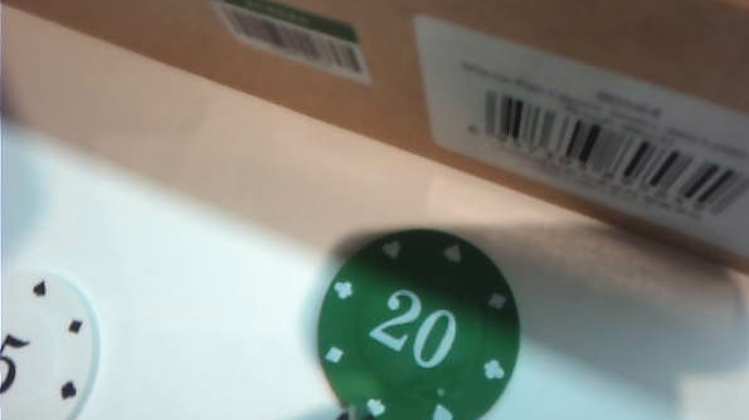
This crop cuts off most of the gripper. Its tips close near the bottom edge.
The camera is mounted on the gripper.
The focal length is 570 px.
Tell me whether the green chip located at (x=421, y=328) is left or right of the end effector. right
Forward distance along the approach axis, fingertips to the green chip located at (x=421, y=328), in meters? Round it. 0.02 m
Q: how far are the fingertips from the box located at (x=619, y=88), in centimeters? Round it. 7 cm
